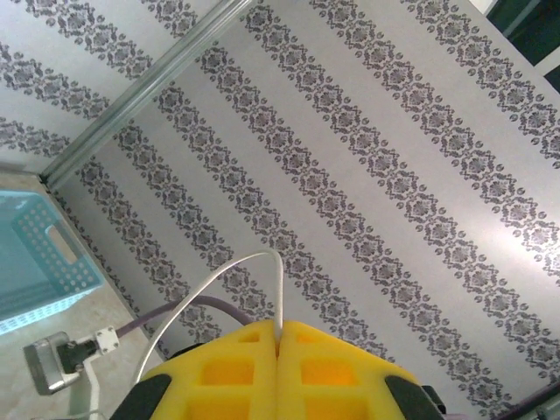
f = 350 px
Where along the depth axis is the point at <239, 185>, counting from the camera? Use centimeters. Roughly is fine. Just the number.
77

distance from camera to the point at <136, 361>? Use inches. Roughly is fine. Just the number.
26

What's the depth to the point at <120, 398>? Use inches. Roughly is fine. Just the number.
22

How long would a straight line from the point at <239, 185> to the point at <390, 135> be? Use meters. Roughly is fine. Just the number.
0.34

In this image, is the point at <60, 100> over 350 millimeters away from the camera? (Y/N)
Y

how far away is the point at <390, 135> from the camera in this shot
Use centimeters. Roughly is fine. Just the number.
70

